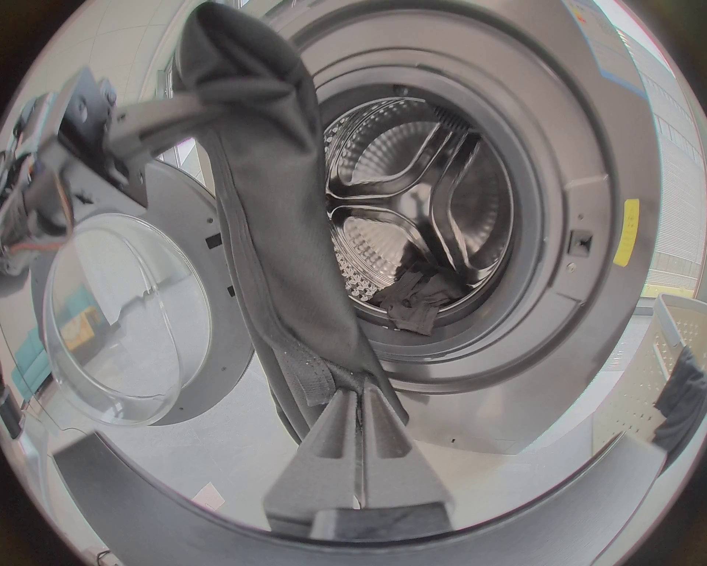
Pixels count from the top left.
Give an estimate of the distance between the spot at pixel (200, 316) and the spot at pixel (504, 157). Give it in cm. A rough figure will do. I'd say 39 cm.
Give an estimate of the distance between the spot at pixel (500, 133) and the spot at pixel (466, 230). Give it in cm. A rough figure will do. I'd say 33 cm.
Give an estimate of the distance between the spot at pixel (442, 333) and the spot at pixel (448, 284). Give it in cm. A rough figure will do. I'd say 10 cm.
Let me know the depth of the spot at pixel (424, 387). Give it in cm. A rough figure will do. I'd say 25 cm.
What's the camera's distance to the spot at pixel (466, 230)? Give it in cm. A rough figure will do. 38 cm.
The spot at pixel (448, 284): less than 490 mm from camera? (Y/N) Y.
